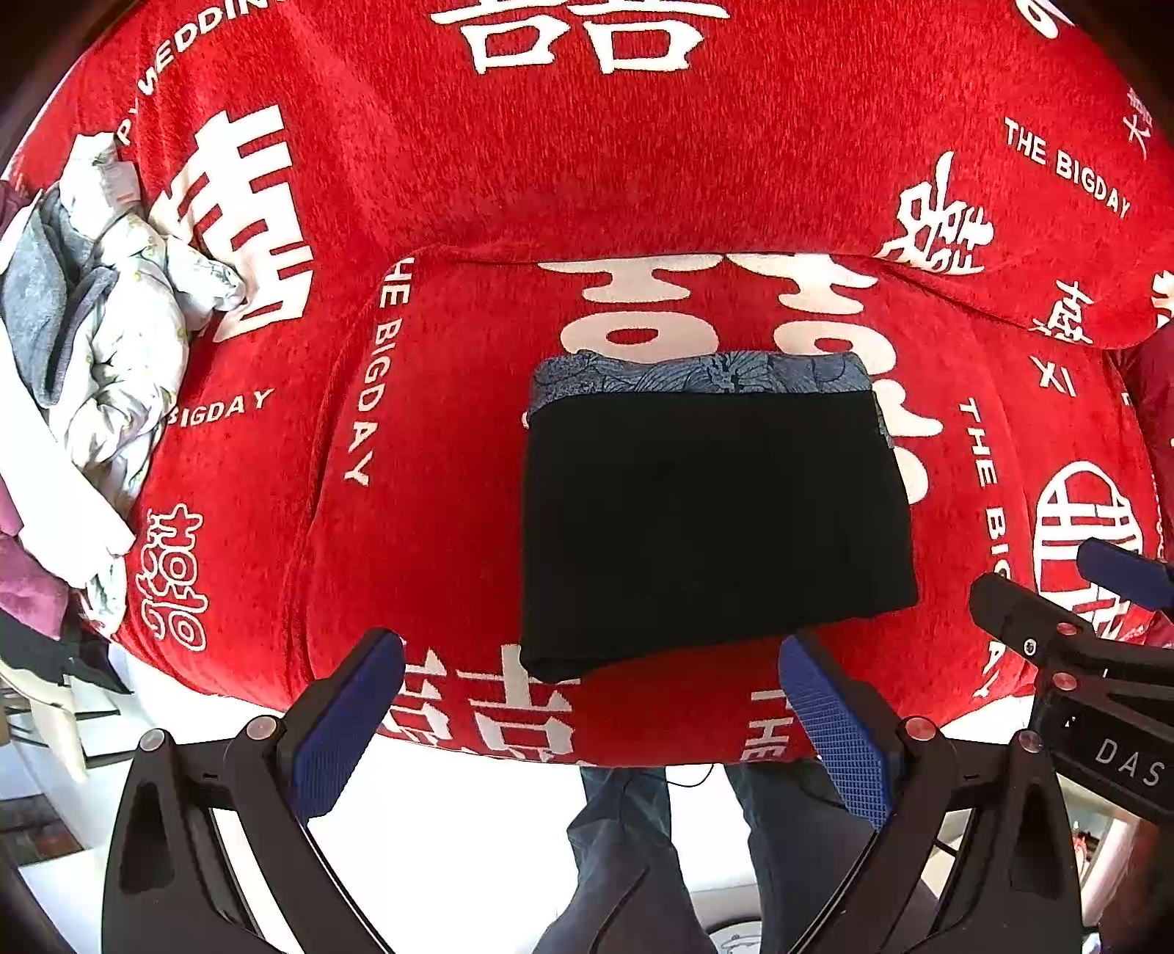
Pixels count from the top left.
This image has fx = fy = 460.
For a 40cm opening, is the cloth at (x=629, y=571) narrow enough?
yes
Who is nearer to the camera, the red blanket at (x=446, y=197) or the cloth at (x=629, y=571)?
cloth
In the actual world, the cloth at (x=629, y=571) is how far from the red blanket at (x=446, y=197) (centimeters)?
41.8
